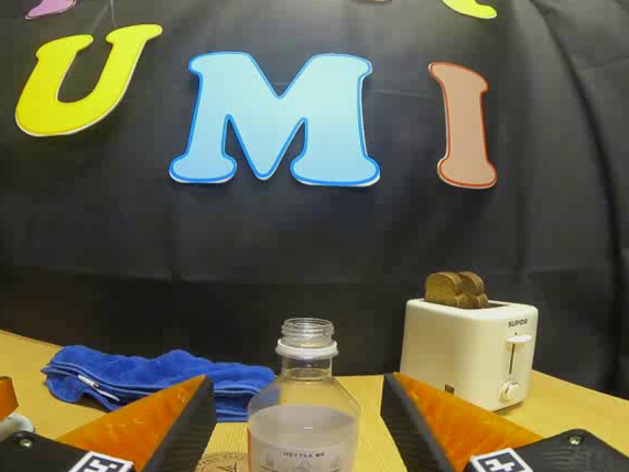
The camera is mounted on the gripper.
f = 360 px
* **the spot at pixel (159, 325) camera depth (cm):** 50
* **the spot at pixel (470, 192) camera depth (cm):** 59
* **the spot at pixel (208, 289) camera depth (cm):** 51
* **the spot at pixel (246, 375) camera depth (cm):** 40
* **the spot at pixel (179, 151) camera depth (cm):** 53
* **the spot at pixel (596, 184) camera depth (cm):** 64
